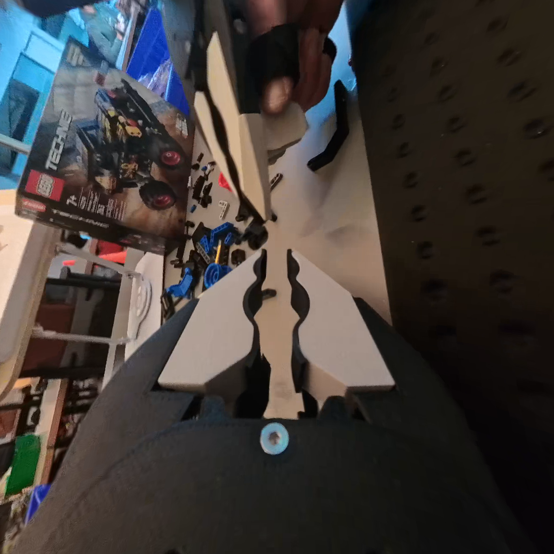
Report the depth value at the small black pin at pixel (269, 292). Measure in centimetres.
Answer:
It's about 21.7 centimetres away.
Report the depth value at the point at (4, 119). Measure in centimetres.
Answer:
It's about 452.1 centimetres away.
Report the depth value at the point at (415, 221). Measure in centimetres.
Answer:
It's about 12.7 centimetres away.
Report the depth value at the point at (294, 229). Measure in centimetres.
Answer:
It's about 21.8 centimetres away.
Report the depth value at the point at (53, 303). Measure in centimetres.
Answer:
It's about 112.8 centimetres away.
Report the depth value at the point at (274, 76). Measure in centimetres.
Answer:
It's about 13.4 centimetres away.
